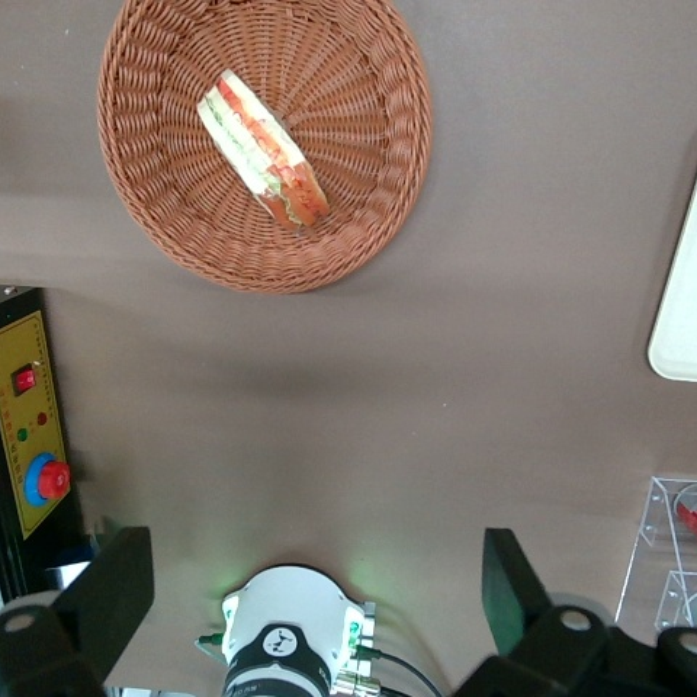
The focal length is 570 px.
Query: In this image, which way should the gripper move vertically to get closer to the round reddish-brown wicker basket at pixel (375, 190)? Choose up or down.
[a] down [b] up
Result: b
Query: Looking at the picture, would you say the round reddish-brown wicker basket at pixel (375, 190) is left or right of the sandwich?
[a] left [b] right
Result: b
